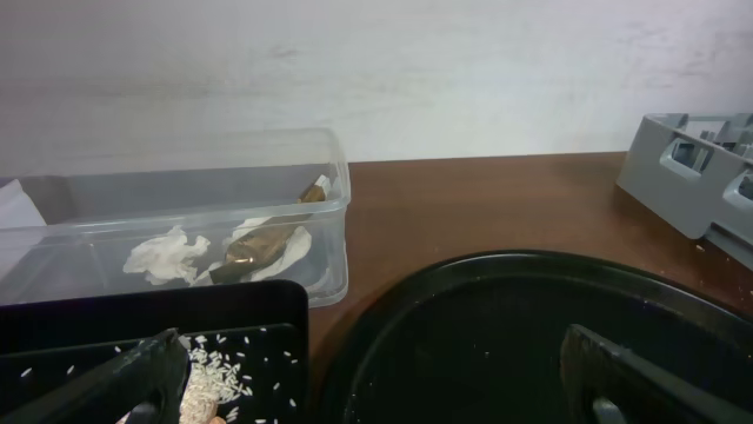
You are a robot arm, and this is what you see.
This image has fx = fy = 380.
<question>Distance and direction, both horizontal and vertical, from the gripper's aim to the shallow black tray near (x=448, y=358)?
[a] right 56 mm, up 156 mm [b] left 56 mm, up 156 mm [c] right 56 mm, down 156 mm [d] left 56 mm, down 156 mm</question>
<answer>[c] right 56 mm, down 156 mm</answer>
<question>How far forward of the tool tip is the shallow black tray near (x=448, y=358), along the tool axis?
[a] 86 mm [b] 239 mm [c] 143 mm [d] 399 mm</question>
<answer>[c] 143 mm</answer>
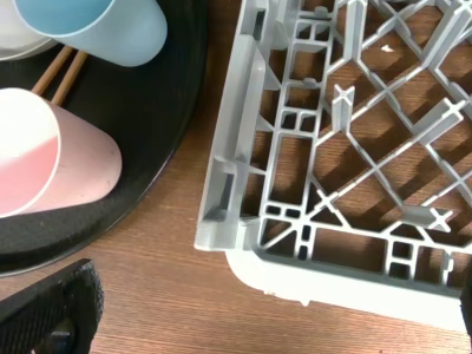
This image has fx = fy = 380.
<question>How far forward of the tool tip is the cup near (x=32, y=161), along the tool axis?
[a] 176 mm [b] 261 mm</question>
<answer>[a] 176 mm</answer>
